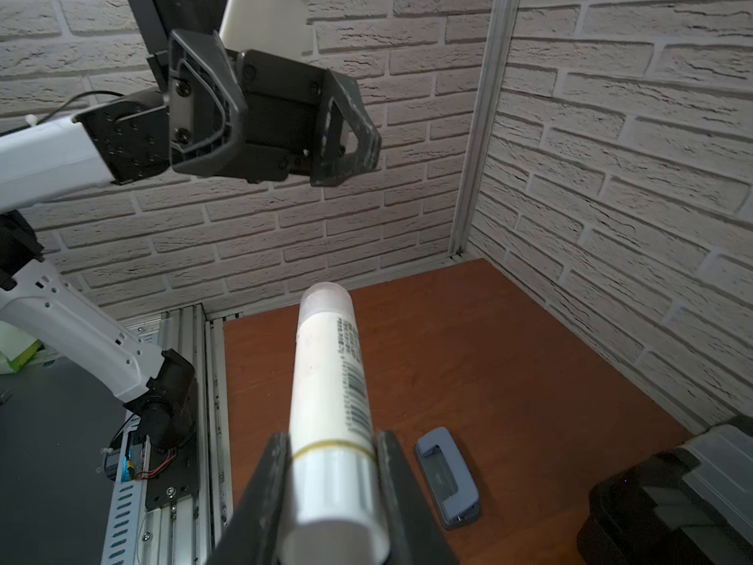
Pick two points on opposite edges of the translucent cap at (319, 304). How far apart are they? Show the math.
Physical span: about 2.4 cm
Opposite edges: (299, 306), (351, 301)
Apparent span = sqrt((351 - 299)^2 + (306 - 301)^2) = 52 px
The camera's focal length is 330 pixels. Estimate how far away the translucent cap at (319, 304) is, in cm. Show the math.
Distance = focal length * physical span / apparent span = 330 * 2.4 / 52 = 15.2 cm
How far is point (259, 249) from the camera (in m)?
0.789
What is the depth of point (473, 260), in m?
0.913
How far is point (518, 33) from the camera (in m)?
0.695
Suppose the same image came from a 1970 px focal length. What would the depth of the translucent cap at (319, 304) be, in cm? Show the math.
Distance = focal length * physical span / apparent span = 1970 * 2.4 / 52 = 90.9 cm
